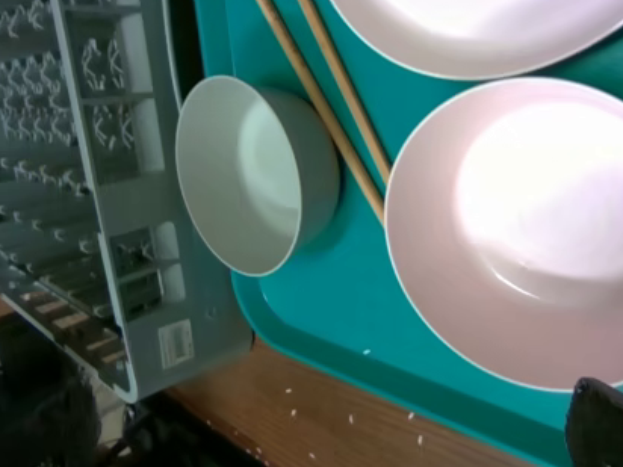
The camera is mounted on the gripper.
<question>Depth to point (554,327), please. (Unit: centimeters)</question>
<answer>I'd estimate 20.8 cm.</answer>
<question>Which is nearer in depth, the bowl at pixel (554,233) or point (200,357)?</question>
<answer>The nearer one is the bowl at pixel (554,233).</answer>
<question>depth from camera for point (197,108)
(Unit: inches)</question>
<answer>The depth is 12.1 in.</answer>
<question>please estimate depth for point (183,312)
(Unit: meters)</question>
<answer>Around 0.365 m.</answer>
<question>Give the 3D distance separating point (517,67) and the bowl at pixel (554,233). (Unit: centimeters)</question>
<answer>The distance is about 7.3 cm.</answer>
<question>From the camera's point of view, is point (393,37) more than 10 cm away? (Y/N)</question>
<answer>Y</answer>
